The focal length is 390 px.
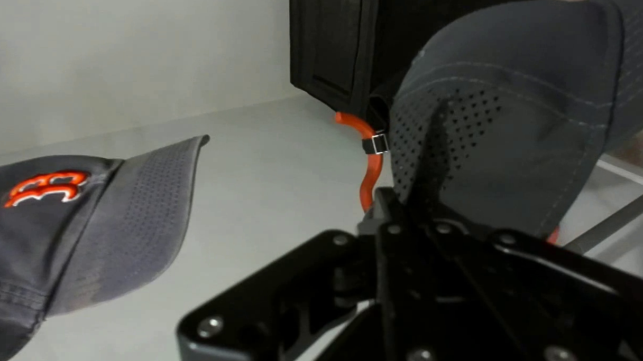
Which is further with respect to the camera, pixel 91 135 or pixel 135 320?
pixel 91 135

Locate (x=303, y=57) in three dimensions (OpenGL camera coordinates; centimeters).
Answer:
(-6.4, 43.6, -137.2)

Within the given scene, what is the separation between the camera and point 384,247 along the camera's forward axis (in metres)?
0.115

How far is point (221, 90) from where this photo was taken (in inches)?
58.56

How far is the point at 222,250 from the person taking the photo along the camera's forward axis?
0.856 m

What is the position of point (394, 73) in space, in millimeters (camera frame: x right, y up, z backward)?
(205, 304, -1090)

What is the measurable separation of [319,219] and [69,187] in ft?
2.321

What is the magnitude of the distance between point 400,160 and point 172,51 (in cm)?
133.4

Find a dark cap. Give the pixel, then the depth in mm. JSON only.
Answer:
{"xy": [523, 142], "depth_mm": 157}

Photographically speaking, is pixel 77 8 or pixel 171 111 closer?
pixel 77 8

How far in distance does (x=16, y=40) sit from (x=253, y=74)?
0.721 metres

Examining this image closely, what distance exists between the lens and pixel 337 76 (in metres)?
1.215

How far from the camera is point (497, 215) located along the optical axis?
0.541 feet

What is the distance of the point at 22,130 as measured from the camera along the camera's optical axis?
1.172 metres

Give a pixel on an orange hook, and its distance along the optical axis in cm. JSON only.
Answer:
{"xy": [370, 170], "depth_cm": 46.2}

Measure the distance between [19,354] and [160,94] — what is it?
36.53 inches

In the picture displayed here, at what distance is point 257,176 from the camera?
1.123 m

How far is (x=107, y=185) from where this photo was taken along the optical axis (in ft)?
0.910

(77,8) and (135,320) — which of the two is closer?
(135,320)
